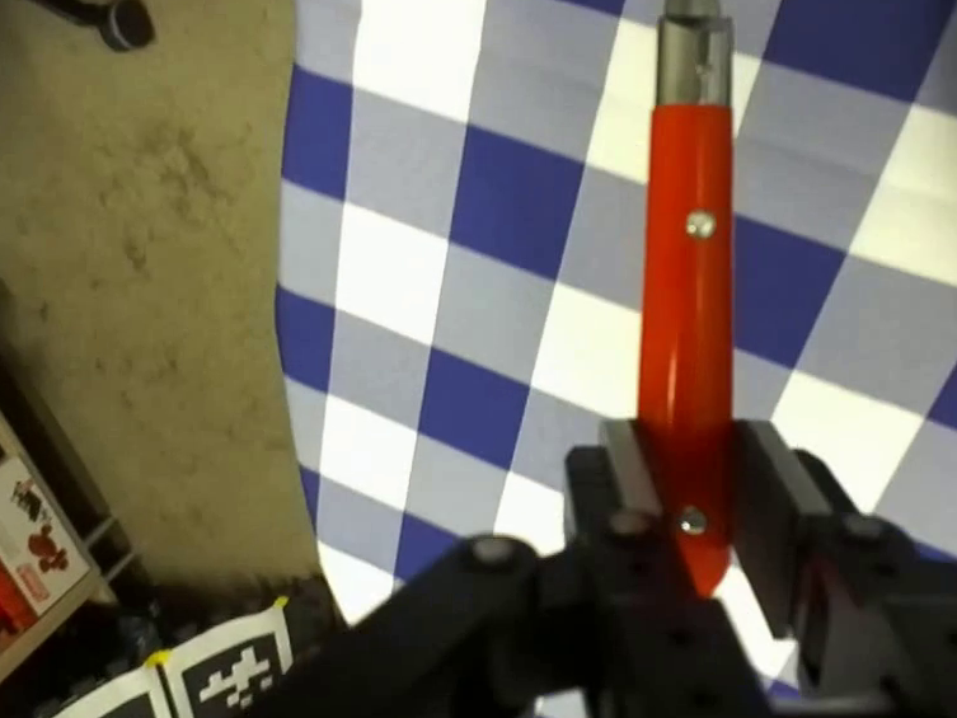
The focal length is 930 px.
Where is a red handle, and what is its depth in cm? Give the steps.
Position in the image: (685, 356)
Edge pixels: (641, 350), (731, 350)
Apparent size = 731 - 641 = 90 px
Actual size: about 1.5 cm
Distance = focal length * actual size / apparent size = 930 * 1.5 / 90 = 15.5 cm
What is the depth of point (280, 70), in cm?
116.5
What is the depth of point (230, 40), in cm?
116.8
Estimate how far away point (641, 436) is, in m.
0.16
